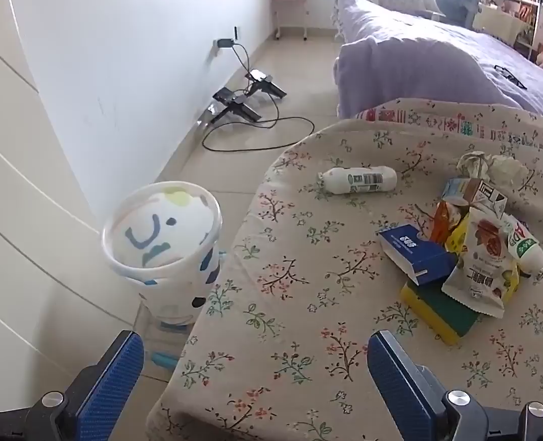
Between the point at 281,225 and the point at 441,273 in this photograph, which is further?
the point at 281,225

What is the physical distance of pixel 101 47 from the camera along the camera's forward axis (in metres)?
0.583

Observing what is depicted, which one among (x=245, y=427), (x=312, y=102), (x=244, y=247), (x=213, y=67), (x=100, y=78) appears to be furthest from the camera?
(x=312, y=102)

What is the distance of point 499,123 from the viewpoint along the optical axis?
364mm

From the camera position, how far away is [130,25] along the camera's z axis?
0.678 metres

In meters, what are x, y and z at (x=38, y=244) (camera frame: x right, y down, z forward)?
(-0.341, 0.026, 0.362)

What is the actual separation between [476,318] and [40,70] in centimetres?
77.5

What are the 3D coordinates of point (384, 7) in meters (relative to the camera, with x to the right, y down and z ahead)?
(1.018, -1.926, 2.166)

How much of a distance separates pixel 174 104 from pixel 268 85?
635 millimetres

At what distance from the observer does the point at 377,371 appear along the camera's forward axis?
3.74 inches

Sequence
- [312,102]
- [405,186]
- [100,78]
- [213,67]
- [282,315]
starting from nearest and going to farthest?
1. [282,315]
2. [405,186]
3. [100,78]
4. [213,67]
5. [312,102]

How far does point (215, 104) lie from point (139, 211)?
1048 mm

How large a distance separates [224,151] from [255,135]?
0.169 meters

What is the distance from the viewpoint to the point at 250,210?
1.425 ft

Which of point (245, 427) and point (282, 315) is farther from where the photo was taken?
point (282, 315)

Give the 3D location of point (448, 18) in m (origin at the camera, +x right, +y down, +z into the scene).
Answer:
(1.330, -1.546, 1.680)

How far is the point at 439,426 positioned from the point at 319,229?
348 millimetres

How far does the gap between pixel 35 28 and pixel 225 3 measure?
1.307 m

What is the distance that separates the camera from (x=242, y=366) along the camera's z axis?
0.277 meters

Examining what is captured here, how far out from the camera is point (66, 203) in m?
0.434

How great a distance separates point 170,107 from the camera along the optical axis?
0.985 m

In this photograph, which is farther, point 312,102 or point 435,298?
point 312,102

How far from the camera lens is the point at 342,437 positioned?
22.3cm
